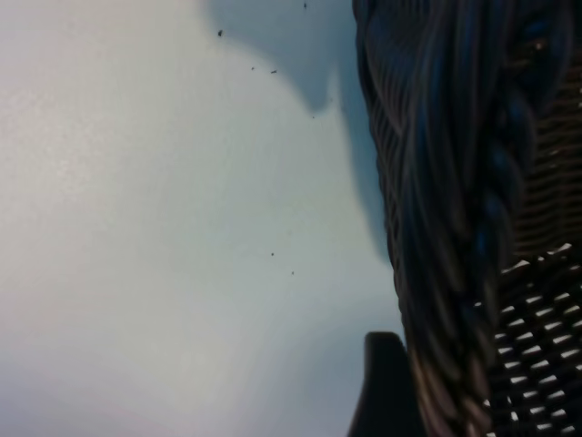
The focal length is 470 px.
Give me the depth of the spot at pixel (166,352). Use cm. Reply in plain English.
The camera is 21.9 cm from the spot at pixel (166,352).
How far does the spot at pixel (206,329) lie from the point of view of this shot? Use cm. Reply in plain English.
About 21.7 cm.
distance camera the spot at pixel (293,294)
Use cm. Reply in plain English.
Estimated at 21.8 cm.
